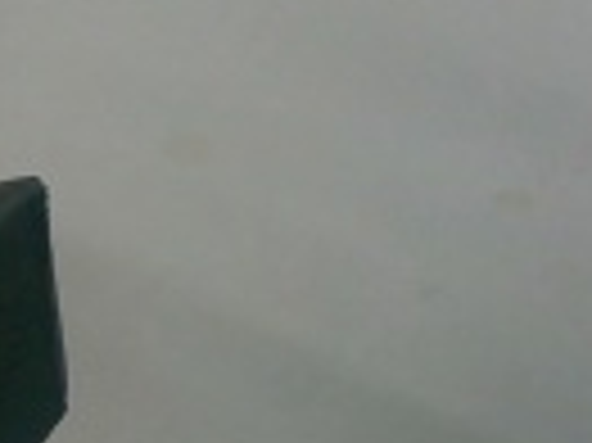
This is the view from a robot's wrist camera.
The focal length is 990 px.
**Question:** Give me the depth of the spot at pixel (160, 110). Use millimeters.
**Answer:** 194 mm

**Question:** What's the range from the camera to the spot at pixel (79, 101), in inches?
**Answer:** 7.9 in

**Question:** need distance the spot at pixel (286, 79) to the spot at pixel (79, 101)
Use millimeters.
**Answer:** 42 mm

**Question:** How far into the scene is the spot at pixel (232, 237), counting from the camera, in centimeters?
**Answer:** 17.8 cm

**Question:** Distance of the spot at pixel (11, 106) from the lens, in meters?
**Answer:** 0.203 m

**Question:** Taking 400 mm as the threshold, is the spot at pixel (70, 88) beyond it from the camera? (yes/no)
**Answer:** No

